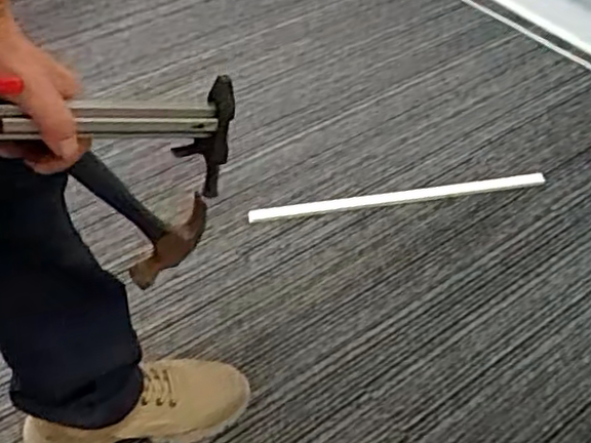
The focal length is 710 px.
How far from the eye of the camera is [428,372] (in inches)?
40.35

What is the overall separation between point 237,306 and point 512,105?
2.293 feet

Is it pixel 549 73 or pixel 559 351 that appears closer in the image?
pixel 559 351

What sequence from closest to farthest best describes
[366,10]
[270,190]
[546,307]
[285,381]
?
[285,381], [546,307], [270,190], [366,10]

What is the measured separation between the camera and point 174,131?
1.898 feet

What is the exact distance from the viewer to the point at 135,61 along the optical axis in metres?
1.516

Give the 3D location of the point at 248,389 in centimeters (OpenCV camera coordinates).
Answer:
(-6.2, 22.4, 94.9)

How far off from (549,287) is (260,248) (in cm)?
46.6

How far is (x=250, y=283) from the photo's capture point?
3.619 feet

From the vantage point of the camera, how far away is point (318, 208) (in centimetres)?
121.1

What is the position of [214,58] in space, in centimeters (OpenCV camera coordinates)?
(-17.1, -34.6, 151.8)

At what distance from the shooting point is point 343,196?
1.229 metres

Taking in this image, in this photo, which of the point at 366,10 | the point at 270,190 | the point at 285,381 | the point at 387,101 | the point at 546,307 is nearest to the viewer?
the point at 285,381

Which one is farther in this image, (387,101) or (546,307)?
(387,101)

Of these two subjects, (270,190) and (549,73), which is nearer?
(270,190)

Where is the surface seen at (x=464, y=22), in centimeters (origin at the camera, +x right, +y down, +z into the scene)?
(37.3, -44.2, 159.6)

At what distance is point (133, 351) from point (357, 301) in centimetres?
37.8

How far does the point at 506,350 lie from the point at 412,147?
1.385ft

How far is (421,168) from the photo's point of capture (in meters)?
1.259

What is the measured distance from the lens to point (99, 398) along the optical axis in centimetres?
75.6

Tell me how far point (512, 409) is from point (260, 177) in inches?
22.19

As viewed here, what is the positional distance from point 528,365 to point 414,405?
0.644ft

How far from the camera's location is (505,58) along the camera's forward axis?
1529 millimetres
